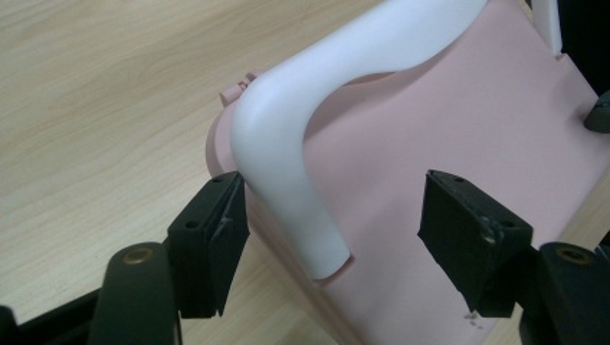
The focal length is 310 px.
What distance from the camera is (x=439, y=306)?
0.392 feet

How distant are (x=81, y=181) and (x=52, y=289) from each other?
0.078 meters

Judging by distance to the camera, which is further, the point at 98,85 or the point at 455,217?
the point at 98,85

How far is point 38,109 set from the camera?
239mm

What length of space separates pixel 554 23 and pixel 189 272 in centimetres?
23.4

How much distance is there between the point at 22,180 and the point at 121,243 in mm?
84

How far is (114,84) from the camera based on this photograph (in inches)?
10.19

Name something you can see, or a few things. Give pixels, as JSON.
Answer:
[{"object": "pink lid", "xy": [446, 122]}, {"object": "handle", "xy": [278, 151]}]

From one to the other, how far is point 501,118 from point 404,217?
0.296 ft

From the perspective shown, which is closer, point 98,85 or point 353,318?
point 353,318

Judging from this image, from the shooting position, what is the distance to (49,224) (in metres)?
0.227

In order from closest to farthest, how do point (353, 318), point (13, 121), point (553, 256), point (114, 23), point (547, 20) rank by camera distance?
point (553, 256), point (353, 318), point (547, 20), point (13, 121), point (114, 23)

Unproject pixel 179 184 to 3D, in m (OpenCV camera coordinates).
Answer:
(-0.104, 0.010, 0.257)

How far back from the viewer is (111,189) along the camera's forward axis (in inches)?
9.55

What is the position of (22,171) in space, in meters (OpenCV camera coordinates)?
(-0.209, -0.001, 0.228)

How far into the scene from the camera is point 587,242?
36.9cm

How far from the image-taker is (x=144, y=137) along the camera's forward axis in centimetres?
25.7

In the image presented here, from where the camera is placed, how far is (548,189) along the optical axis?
0.555 feet
